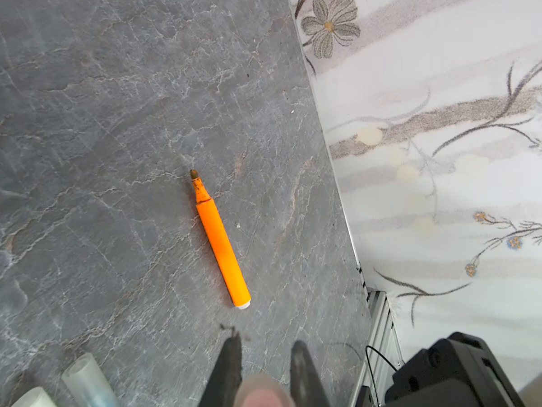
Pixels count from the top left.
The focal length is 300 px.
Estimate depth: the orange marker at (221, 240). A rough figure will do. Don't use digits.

twenty-five centimetres

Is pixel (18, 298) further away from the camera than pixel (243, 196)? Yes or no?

no

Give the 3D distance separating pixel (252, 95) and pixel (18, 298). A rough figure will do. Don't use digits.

twenty-seven centimetres

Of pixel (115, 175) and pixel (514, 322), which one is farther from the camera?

pixel (514, 322)

